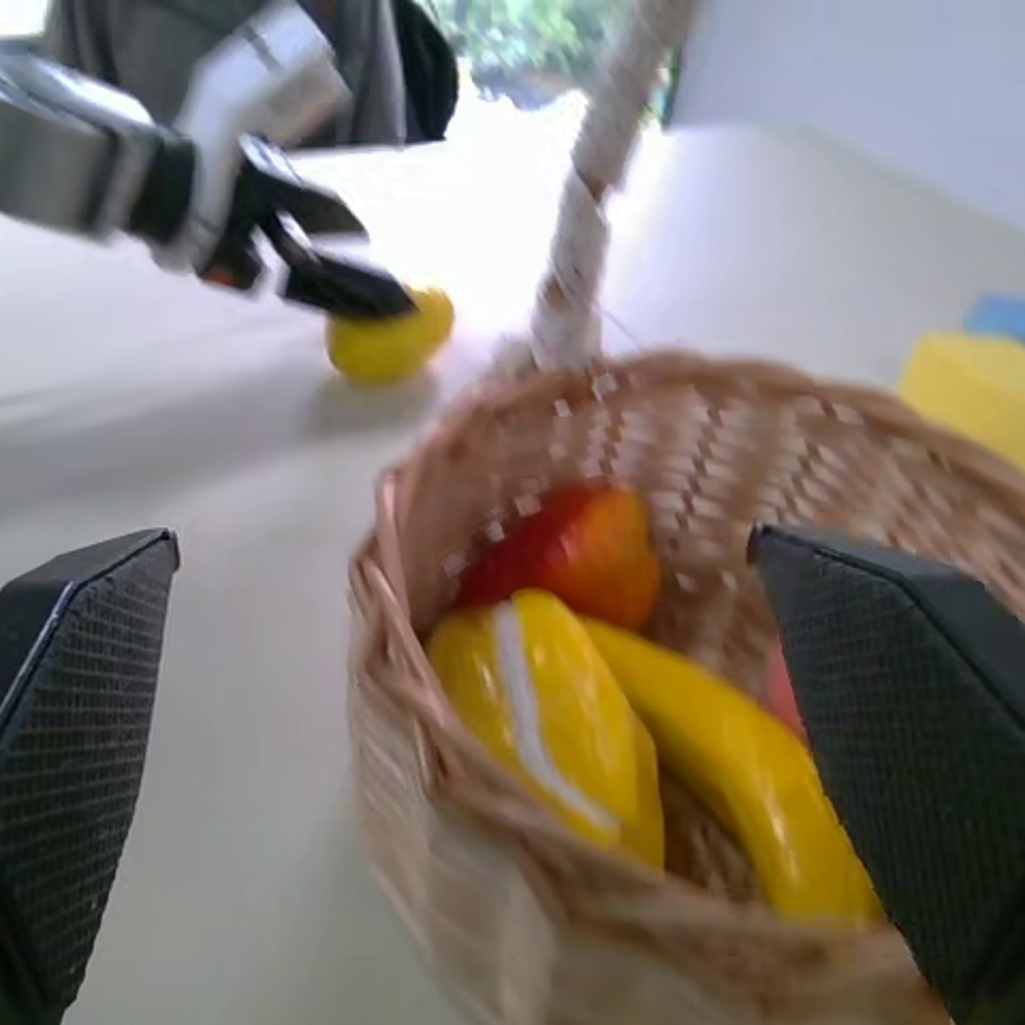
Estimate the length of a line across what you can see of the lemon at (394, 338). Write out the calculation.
Real size ~ 6.6 cm
Endpoints: (332, 361), (453, 317)
Apparent size = sqrt((453 - 332)**2 + (361 - 317)**2) = 129 px
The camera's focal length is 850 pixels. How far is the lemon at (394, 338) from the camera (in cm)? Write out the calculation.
Depth = focal length * real size / apparent size = 850 * 6.6 / 129 = 43.5 cm
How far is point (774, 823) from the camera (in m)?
0.21
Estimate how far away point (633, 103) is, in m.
0.20
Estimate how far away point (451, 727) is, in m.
0.16
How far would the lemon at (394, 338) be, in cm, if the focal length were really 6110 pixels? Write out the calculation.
Depth = focal length * real size / apparent size = 6110 * 6.6 / 129 = 312.6 cm
